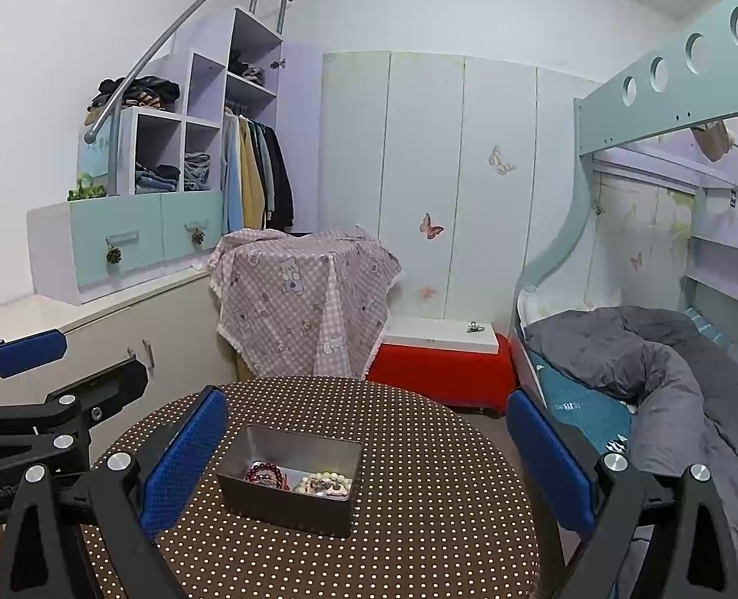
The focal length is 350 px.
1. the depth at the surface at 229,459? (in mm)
330
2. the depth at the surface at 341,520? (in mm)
292
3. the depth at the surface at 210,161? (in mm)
1276
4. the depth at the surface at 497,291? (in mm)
1752
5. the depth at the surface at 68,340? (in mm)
610
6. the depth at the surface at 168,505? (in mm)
65
